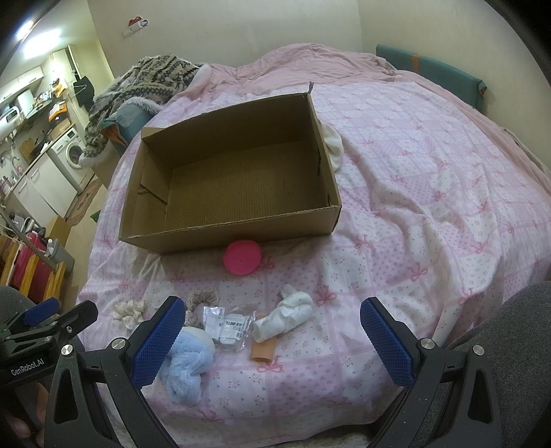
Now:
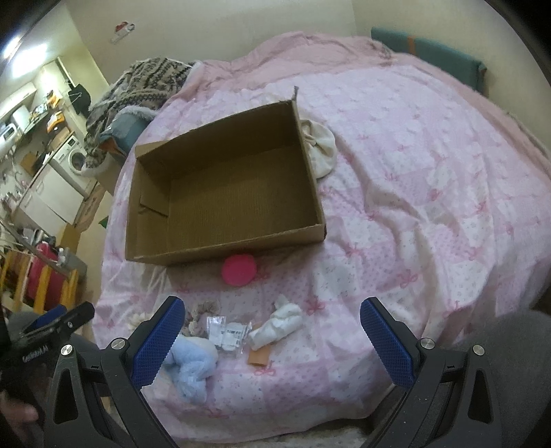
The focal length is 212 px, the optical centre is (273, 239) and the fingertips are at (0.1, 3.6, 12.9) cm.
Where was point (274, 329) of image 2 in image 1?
[282, 319]
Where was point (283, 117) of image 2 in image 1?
[297, 108]
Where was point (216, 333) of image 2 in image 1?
[214, 325]
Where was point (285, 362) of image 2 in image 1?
[293, 357]
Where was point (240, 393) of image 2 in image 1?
[240, 393]
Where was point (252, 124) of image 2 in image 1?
[263, 114]
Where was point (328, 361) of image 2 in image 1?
[342, 354]
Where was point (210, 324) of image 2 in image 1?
[207, 315]
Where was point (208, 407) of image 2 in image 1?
[200, 408]
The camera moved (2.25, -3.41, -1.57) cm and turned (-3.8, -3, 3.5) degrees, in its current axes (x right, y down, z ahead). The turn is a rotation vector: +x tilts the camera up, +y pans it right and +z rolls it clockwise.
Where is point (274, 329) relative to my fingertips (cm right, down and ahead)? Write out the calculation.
Match in image 1: (282, 319)
Lens distortion: too large to triangulate
Estimated depth ≈ 21.5 cm
Right of the camera ≈ 0.1 cm
Down from the camera ≈ 9.8 cm
Offset = (right, down, depth) − fingertips = (0.1, 9.8, 21.5) − (0.1, 3.6, 12.9) = (0.0, 6.2, 8.6) cm
Would closing now pinch that exact spot? no
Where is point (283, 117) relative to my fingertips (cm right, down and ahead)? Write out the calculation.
Match in image 1: (297, 108)
Lens distortion: too large to triangulate
Estimated depth ≈ 27.5 cm
Right of the camera ≈ 1.5 cm
Down from the camera ≈ -17.9 cm
Offset = (right, down, depth) − fingertips = (1.5, -17.9, 27.5) − (0.1, 3.6, 12.9) = (1.4, -21.5, 14.6) cm
Would closing now pinch that exact spot? no
